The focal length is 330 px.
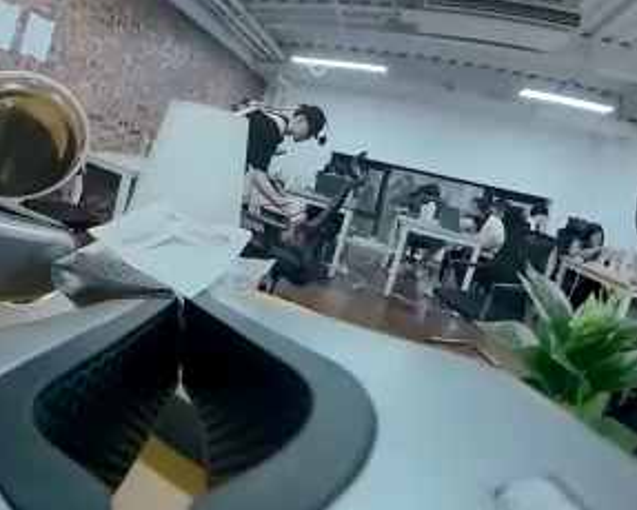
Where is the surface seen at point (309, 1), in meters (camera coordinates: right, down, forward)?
(0.102, -2.772, 3.168)

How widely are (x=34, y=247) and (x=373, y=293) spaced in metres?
3.61

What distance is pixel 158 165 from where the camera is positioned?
365 millimetres

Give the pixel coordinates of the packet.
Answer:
(147, 231)

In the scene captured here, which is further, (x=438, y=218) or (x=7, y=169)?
(x=438, y=218)

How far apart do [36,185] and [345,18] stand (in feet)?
13.03

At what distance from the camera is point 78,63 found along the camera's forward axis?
1.75 meters

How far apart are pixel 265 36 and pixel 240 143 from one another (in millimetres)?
4124

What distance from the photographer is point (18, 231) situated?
0.277ft

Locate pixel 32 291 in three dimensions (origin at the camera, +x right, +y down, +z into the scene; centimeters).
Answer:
(-9.7, 2.1, 9.6)

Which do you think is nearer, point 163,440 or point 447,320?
point 163,440

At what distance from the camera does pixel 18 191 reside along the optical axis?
0.23 meters

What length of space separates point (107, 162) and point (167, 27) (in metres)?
1.64

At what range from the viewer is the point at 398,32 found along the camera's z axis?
3.26m

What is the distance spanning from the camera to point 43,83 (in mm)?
178

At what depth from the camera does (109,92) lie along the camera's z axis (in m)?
2.18

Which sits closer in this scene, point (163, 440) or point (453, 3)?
point (163, 440)

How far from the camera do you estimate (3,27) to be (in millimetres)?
1076
